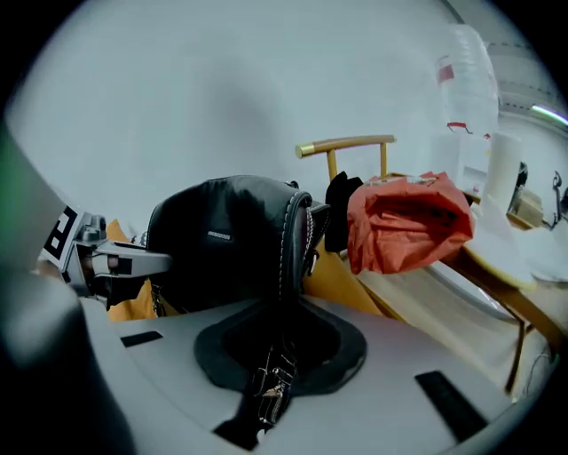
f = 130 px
distance camera pixel (x=299, y=162)
A: 1.58 m
B: 0.78 m
C: 0.38 m
C: 0.38 m
Is the camera more than 0.3 m away from pixel (x=357, y=223)?
A: Yes
B: No
B: No
Which sits in front relative to the camera, pixel (x=300, y=139) or pixel (x=382, y=263)?
A: pixel (x=382, y=263)
B: pixel (x=300, y=139)
A: pixel (x=382, y=263)
Pixel (x=318, y=142) — depth?
A: 0.13 m
B: 0.07 m
C: 0.24 m
D: 0.04 m
C: 0.24 m
Distance of pixel (x=395, y=195) from the lens?
A: 0.51 m
B: 0.06 m
C: 0.25 m
D: 0.13 m
D: 0.13 m
what is distance of pixel (x=318, y=135) to the camera
A: 0.71 m
B: 0.17 m
C: 0.35 m
C: 0.35 m
What distance separates pixel (x=395, y=195) from pixel (x=318, y=135)?
A: 0.33 m
B: 0.16 m
A: 0.33 m
Please determine how far apart pixel (x=300, y=139) and pixel (x=382, y=263) are.
A: 0.37 m
B: 0.21 m
A: 0.37 m
